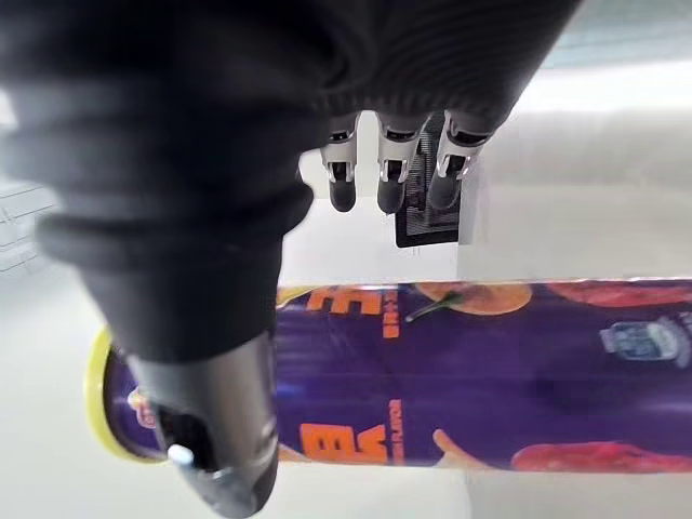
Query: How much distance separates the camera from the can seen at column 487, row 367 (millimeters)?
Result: approximately 95 mm
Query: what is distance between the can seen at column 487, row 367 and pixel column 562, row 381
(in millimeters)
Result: approximately 20 mm
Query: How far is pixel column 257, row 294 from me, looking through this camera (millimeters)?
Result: approximately 62 mm
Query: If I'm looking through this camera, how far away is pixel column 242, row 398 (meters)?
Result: approximately 0.068 m
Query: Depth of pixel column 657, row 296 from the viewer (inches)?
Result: approximately 3.9 in
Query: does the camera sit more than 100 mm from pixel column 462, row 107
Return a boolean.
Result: false
